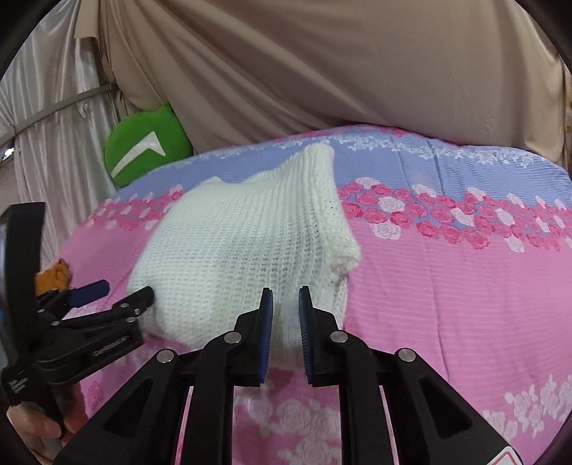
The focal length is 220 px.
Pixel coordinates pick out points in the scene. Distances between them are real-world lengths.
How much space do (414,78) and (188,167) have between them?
590 mm

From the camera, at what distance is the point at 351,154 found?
0.40 meters

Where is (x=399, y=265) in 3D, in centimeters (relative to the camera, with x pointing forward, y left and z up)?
(21.0, -11.8, -2.7)

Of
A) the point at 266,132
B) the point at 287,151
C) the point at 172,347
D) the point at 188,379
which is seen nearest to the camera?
the point at 188,379

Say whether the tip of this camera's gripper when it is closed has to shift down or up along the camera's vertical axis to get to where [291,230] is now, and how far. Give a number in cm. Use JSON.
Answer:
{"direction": "up", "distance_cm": 4.3}

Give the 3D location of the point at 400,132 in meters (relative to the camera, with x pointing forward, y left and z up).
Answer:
(0.453, -0.285, 0.267)

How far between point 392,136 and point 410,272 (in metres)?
0.39

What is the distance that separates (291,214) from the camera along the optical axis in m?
0.18

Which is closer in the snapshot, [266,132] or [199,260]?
[199,260]

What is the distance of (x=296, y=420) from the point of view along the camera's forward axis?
12.1 cm

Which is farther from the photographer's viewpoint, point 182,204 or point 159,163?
point 159,163

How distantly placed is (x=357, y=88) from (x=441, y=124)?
0.23m

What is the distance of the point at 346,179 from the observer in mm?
351

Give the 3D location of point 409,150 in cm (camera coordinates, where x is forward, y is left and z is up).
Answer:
(38.7, -25.8, 18.7)

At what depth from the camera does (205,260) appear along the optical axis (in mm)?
167

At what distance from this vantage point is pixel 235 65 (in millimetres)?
427

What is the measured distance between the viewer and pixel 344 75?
391mm

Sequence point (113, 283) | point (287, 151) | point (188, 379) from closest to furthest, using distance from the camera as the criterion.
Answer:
point (188, 379), point (113, 283), point (287, 151)

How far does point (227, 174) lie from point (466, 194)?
432 mm

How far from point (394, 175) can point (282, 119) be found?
372 mm

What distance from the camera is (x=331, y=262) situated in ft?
0.44

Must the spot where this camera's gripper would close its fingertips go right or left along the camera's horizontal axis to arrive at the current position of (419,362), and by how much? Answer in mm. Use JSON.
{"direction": "right", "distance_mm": 46}

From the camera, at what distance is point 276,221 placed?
17.8 centimetres

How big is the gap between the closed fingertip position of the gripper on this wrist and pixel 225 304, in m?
0.05

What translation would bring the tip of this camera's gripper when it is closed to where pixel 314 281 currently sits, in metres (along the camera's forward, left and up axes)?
(0.001, -0.015, 0.012)

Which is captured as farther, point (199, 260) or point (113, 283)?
point (113, 283)

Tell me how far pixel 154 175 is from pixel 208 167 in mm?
236
